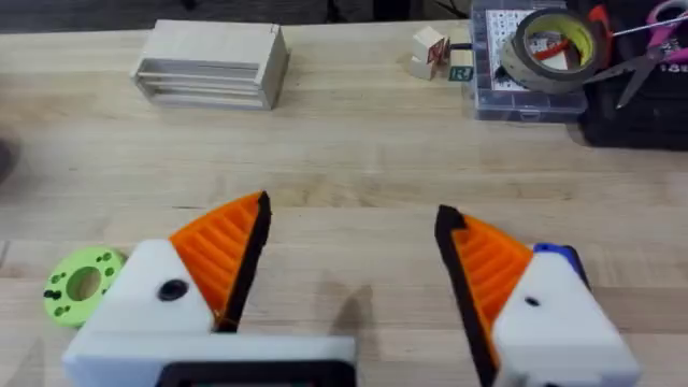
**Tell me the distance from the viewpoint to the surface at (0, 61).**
62.7 cm

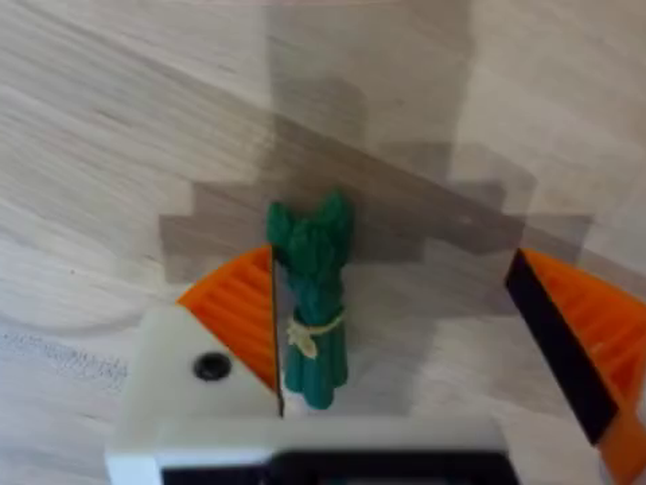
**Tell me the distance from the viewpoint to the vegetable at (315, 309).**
20.5 cm

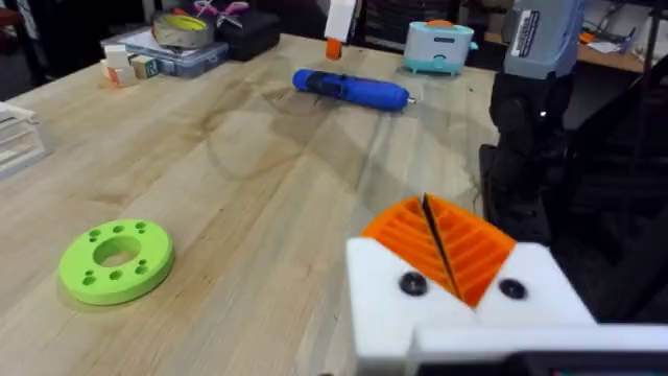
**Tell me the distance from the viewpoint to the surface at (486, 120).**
66.6 cm

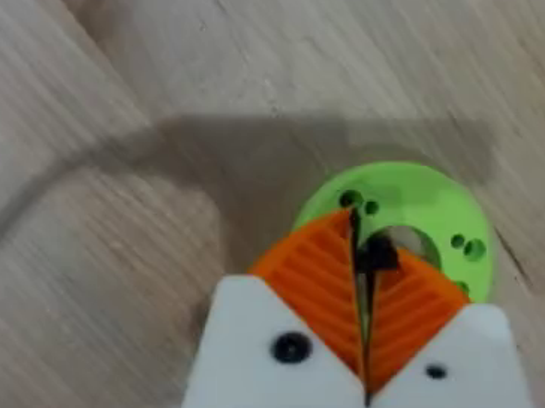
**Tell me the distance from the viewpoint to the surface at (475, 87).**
23.3 cm

